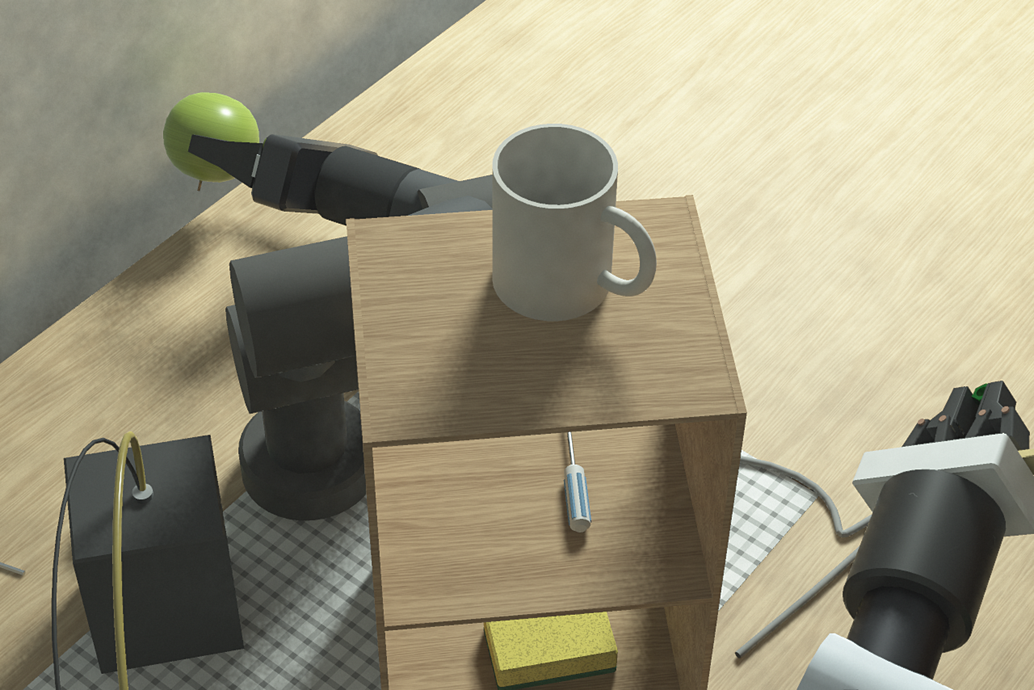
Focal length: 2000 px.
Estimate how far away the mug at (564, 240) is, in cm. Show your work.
Actual size ≈ 11.9 cm
Opposite edges: (523, 129), (590, 311)
Apparent size = √((590 - 523)² + (311 - 129)²) = 194 px
Depth = focal length · actual size / apparent size = 2000 · 11.9 / 194 = 122.7 cm
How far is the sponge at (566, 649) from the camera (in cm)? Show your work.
Actual size ≈ 9.3 cm
Opposite edges: (490, 656), (615, 645)
Apparent size = √((615 - 490)² + (656 - 645)²) = 125 px
Depth = focal length · actual size / apparent size = 2000 · 9.3 / 125 = 148.8 cm
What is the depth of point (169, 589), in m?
1.43
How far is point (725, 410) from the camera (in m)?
1.18
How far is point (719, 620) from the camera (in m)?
1.53
